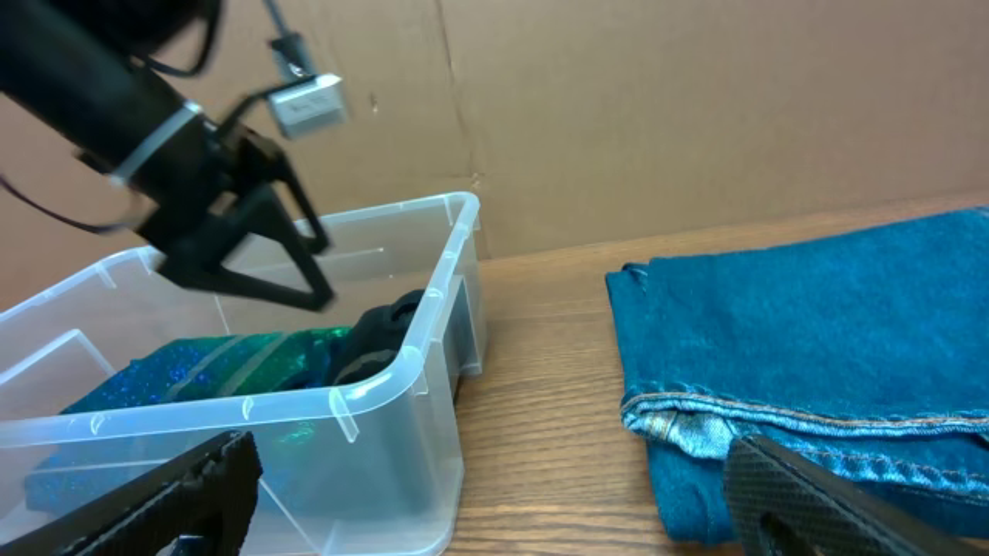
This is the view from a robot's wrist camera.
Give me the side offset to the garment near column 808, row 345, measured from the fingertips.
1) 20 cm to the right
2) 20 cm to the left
1
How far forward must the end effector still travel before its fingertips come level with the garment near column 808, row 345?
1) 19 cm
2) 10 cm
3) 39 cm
1
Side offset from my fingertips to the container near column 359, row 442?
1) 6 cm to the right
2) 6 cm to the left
2
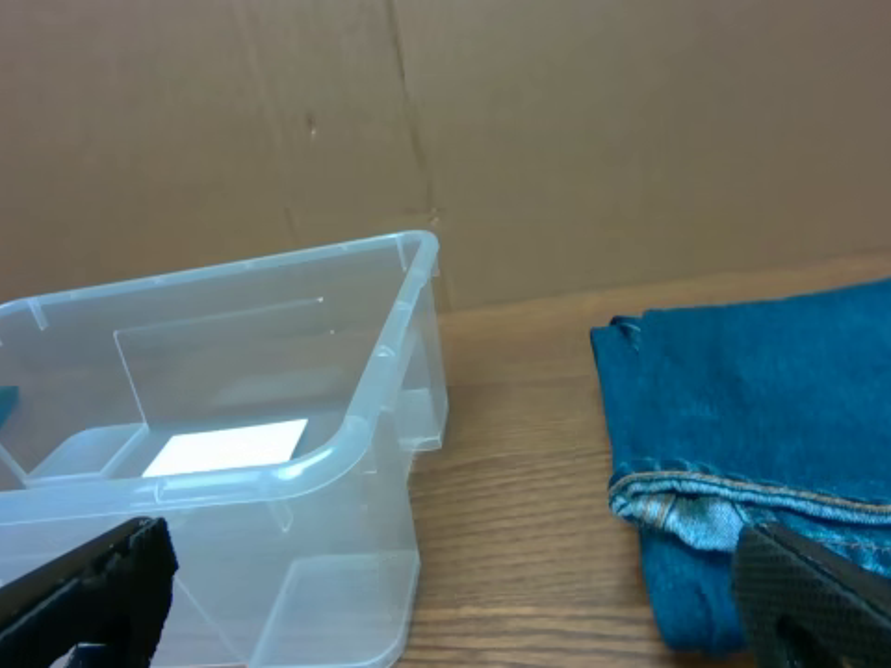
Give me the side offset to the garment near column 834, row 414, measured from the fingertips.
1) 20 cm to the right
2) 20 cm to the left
1
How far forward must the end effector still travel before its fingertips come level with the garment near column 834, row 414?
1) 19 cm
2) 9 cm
1
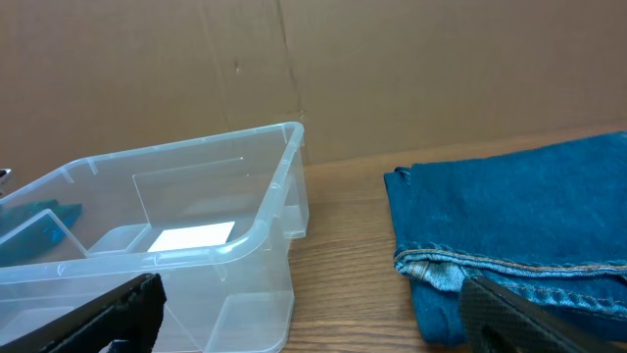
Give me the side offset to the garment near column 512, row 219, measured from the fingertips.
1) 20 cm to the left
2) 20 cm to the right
2
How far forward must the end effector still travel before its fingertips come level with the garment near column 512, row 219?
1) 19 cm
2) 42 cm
1
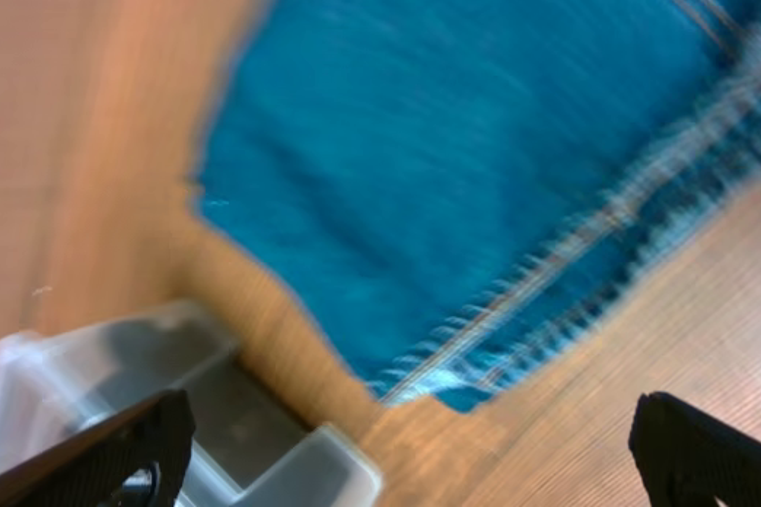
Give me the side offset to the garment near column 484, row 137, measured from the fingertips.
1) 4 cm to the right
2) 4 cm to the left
1
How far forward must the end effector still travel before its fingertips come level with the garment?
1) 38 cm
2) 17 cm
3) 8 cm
2
